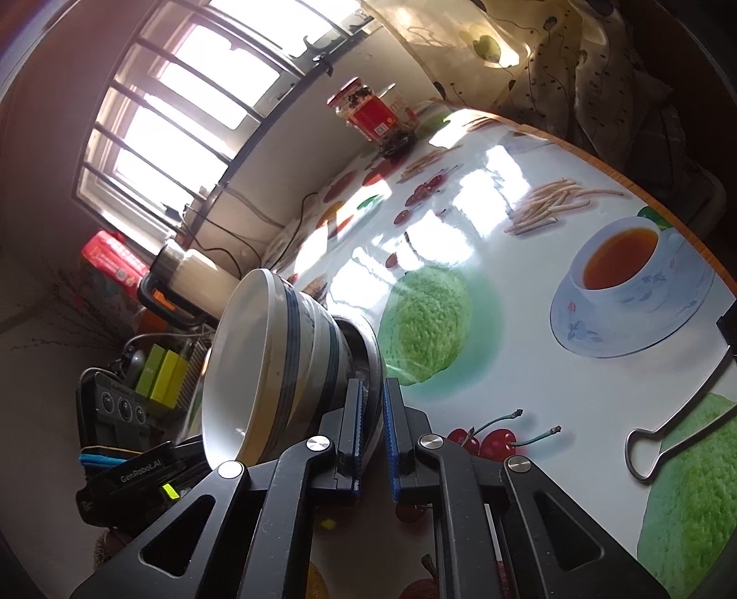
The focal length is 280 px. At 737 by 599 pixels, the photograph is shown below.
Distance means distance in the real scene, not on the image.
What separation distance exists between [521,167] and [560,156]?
0.034 meters

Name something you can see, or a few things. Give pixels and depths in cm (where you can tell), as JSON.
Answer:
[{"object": "bowls", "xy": [272, 363], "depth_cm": 9.5}, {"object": "window", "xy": [184, 106]}]

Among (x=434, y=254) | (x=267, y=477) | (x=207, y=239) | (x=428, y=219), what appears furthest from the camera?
(x=207, y=239)

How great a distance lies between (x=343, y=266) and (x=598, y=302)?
24.5 cm

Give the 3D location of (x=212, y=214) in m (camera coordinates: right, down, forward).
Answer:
(-0.419, -0.269, 0.649)

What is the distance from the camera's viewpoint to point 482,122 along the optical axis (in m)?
0.250

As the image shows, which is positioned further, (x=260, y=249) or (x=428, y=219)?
(x=260, y=249)

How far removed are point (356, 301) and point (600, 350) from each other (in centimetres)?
19.2

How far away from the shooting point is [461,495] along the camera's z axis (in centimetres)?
5.4

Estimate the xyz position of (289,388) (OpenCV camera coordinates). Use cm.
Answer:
(-2.9, 2.7, 9.9)

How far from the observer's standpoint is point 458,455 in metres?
0.069

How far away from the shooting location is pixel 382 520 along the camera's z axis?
119 mm

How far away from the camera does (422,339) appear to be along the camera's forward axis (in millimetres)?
169

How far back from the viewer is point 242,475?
60 mm

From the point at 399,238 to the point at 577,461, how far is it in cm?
21.9

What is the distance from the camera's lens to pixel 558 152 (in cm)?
14.9

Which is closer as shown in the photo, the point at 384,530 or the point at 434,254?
the point at 384,530

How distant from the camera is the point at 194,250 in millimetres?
560
